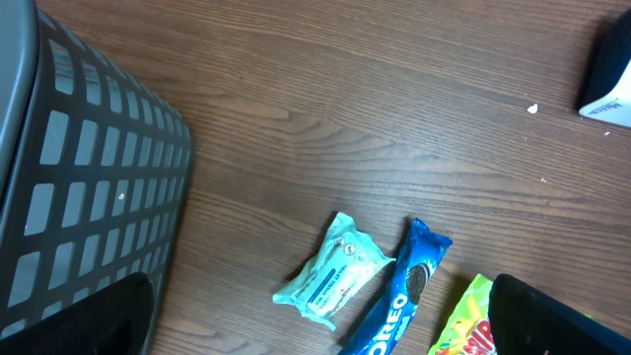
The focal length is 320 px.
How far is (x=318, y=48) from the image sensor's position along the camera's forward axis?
389mm

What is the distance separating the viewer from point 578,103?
1.240 ft

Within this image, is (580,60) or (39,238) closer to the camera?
(39,238)

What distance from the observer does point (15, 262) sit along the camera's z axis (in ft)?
0.509

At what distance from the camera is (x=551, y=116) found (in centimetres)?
37.9

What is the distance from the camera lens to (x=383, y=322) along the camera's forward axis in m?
0.347

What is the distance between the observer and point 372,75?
387 mm

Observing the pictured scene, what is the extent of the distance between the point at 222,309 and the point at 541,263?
39.4 cm

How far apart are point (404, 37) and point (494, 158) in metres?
0.181

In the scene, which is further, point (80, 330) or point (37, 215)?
point (37, 215)

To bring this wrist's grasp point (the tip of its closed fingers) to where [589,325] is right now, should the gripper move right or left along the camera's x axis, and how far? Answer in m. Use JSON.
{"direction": "right", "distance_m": 0.056}

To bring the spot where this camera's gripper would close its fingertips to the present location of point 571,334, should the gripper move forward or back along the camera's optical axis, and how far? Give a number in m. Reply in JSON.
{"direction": "back", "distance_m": 0.032}

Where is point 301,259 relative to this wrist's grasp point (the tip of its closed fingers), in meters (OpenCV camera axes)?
(-0.019, 0.066, 0.298)

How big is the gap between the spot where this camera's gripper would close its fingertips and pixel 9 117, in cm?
14.6

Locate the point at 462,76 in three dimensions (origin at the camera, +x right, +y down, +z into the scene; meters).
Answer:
(0.175, -0.123, 0.383)

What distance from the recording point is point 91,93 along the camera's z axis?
0.185 m

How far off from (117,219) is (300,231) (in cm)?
20.4

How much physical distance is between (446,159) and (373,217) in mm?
112

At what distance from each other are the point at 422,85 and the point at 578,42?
0.191m

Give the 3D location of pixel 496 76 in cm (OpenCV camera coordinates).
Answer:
(21.5, -12.3, 38.2)

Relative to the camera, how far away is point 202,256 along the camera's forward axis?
0.398 metres

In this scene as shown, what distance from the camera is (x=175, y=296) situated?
0.400 meters

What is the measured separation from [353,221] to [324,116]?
5.12 inches

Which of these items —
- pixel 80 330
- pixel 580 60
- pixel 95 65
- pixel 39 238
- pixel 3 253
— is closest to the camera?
pixel 80 330

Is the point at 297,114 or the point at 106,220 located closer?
the point at 106,220

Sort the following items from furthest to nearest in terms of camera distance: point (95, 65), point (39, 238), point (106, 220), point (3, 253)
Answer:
point (106, 220), point (95, 65), point (39, 238), point (3, 253)

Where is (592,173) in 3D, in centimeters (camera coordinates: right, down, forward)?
(32.8, -0.7, 37.8)
